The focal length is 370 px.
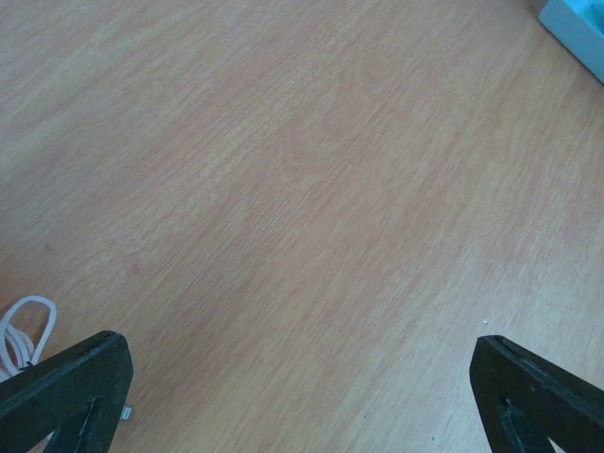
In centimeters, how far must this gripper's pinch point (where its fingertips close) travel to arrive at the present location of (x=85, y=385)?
4.9

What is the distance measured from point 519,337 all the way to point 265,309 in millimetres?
164

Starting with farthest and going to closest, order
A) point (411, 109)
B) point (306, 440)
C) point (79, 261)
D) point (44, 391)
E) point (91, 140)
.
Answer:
point (411, 109) → point (91, 140) → point (79, 261) → point (306, 440) → point (44, 391)

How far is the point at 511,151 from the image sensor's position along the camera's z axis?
0.944ft

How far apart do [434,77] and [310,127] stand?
120 mm

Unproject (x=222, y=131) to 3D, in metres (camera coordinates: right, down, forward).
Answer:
(-0.056, -0.068, 0.272)

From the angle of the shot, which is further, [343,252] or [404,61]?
[404,61]

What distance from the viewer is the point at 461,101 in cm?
30.2

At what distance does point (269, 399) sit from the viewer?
0.691 feet

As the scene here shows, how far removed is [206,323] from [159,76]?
0.192 meters

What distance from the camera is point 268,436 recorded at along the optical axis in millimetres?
204

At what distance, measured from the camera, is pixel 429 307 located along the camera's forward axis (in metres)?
0.238

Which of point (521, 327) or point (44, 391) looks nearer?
point (44, 391)

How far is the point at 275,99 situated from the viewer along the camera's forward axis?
0.939ft

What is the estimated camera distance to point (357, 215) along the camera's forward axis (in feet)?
0.842

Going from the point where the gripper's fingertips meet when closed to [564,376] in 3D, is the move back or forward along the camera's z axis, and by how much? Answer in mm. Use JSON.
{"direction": "back", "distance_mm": 26}

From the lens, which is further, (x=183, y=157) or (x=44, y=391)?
(x=183, y=157)

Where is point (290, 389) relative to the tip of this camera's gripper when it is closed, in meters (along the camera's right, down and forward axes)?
(-0.006, 0.062, 0.118)

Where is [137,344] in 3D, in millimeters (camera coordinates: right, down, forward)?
(-95, 71, 215)

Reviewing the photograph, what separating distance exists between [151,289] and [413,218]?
0.591 feet

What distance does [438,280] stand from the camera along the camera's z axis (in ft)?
0.802

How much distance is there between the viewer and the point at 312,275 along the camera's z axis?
0.239 metres

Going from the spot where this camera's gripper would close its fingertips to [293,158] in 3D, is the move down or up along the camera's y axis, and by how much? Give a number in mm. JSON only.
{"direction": "up", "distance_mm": 81}

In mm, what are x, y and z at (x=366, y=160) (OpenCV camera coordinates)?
(50, -46, 273)

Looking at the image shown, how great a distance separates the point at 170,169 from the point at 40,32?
0.542ft

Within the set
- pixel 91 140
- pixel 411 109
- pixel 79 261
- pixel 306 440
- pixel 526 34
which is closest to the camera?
pixel 306 440

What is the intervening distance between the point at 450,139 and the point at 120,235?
0.820 feet
